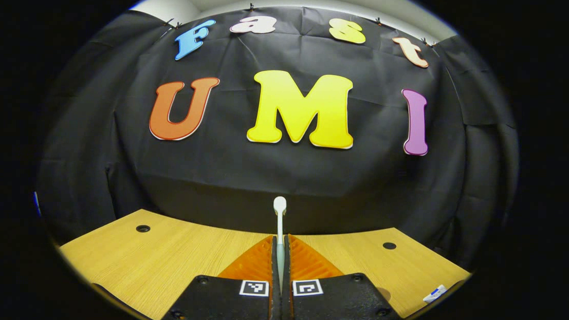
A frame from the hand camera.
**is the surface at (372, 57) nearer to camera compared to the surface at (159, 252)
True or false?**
false

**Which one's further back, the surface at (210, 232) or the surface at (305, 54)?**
the surface at (305, 54)

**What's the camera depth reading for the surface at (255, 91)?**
~47.1 cm

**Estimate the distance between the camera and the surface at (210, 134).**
~45.3 cm

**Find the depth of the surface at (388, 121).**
~47.0 cm

